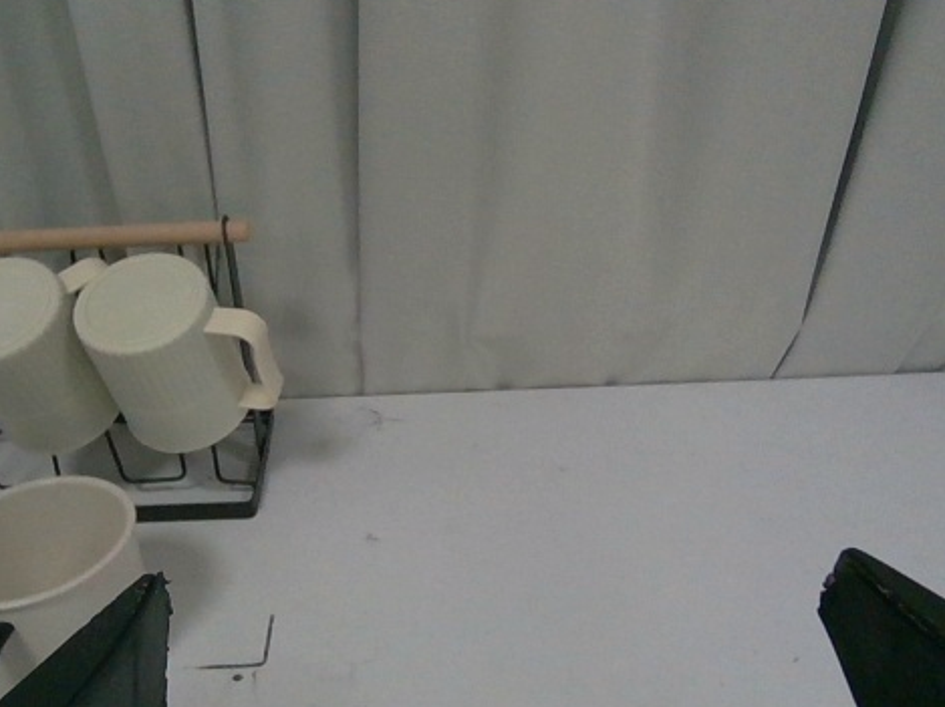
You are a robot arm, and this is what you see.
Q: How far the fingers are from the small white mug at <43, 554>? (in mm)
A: 390 mm
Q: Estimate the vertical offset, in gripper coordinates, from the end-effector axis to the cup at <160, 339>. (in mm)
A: 114 mm down
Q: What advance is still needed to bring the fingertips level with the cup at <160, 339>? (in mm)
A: 304 mm
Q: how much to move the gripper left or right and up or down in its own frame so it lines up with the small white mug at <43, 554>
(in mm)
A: 201 mm to the left and 218 mm down
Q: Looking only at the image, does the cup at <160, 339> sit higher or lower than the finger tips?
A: higher
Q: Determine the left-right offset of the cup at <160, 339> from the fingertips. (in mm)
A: 135 mm to the left
